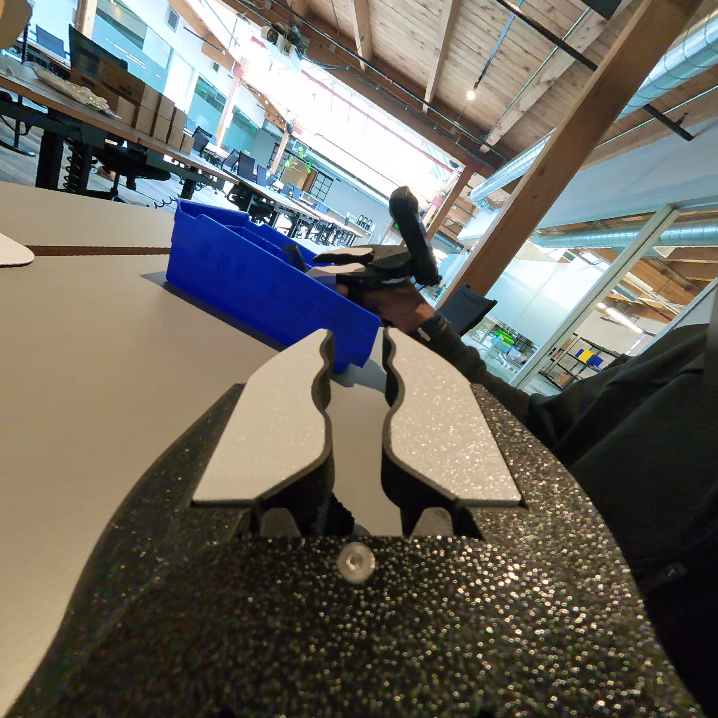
From the lens, the surface at 490,335 is about 487 cm away.
From the lens, the bench at 97,349 is about 24 cm away.
From the lens, the surface at 107,235 is about 41 cm away.
From the lens, the surface at 681,223 is about 281 cm away.
From the lens, the surface at 161,404 is about 23 cm away.
From the lens, the surface at 70,232 is about 37 cm away.
The range from the camera to the surface at 565,508 is 6 cm.
The distance between the lens and the surface at 323,361 is 11 cm.
